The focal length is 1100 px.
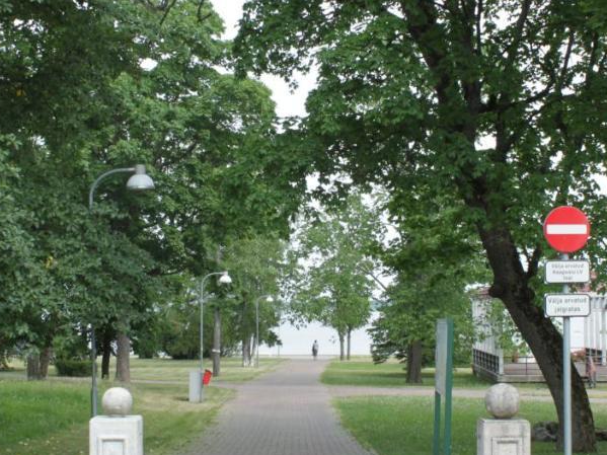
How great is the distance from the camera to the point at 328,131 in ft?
49.2

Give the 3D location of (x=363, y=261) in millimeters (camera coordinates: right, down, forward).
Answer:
(3349, 1935, 61963)

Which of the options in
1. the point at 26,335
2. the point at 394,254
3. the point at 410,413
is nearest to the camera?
the point at 26,335

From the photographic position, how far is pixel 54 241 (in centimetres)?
1732

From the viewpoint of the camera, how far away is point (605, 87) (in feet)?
53.7

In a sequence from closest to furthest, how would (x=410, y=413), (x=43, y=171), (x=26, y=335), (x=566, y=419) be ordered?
(x=566, y=419) < (x=26, y=335) < (x=43, y=171) < (x=410, y=413)

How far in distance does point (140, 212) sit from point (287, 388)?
14709mm

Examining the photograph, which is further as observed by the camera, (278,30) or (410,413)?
(410,413)

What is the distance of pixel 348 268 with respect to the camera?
62701 millimetres

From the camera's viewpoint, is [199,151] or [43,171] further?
[199,151]

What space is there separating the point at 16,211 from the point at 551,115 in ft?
26.8

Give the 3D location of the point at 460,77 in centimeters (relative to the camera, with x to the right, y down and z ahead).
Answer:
(237, -226, 1669)

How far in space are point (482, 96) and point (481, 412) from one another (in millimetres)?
12342

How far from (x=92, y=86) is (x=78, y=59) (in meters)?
0.76

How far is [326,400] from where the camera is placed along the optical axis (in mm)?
36183

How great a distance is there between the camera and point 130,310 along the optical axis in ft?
64.4

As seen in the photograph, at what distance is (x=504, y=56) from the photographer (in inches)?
696

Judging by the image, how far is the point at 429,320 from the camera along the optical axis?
51.6m

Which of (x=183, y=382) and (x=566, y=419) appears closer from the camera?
(x=566, y=419)

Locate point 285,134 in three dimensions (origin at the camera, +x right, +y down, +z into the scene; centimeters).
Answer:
(-27, -139, 1651)

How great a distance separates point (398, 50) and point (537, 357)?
6491 mm

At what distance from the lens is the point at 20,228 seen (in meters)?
15.2

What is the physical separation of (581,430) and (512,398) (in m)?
10.2
